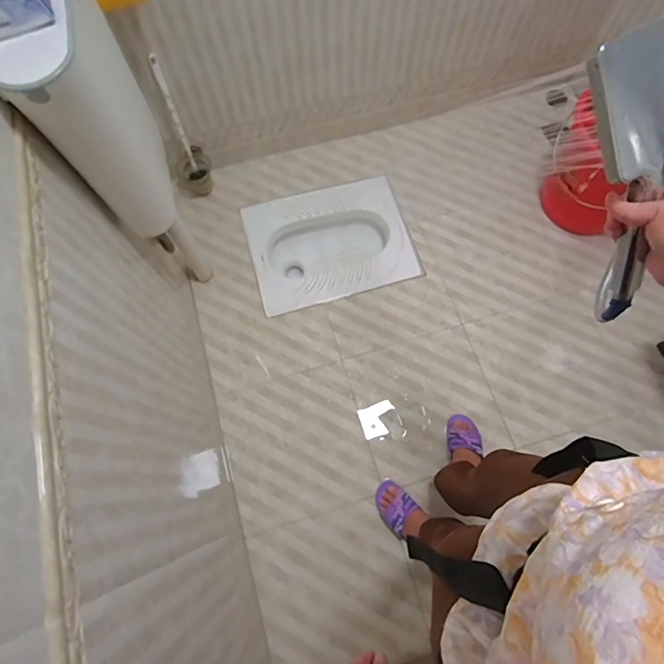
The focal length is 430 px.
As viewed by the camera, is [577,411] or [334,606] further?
[577,411]

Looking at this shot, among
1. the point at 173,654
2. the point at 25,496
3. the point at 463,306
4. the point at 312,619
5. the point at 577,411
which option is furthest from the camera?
the point at 463,306

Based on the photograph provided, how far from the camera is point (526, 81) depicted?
167.6 centimetres

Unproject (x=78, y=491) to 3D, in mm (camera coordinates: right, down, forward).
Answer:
(-294, 185, 497)

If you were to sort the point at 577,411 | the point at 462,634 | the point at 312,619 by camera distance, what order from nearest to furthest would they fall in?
the point at 462,634 < the point at 312,619 < the point at 577,411

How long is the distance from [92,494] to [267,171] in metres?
1.36

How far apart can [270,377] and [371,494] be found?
1.509 ft

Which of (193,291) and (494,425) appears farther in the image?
(193,291)

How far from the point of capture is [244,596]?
1034 mm

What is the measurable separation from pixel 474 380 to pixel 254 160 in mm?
1152

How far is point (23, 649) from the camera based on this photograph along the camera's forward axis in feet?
1.21

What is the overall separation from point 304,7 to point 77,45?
0.84 metres

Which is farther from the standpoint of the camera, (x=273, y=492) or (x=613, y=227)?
(x=273, y=492)

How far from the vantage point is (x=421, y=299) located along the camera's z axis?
1.44 metres

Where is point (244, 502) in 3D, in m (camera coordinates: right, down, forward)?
(-0.252, 0.488, 1.228)

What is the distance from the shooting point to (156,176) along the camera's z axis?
0.86 meters

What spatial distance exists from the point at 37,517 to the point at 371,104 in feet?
5.35

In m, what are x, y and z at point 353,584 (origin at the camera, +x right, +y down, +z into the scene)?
(0.057, 0.673, 1.142)

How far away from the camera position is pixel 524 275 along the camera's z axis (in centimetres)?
145.7

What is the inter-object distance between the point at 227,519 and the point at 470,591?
86.6 cm

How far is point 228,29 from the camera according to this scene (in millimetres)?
1175

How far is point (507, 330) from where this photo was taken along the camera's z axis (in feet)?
4.54

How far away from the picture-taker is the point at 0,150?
0.55 m
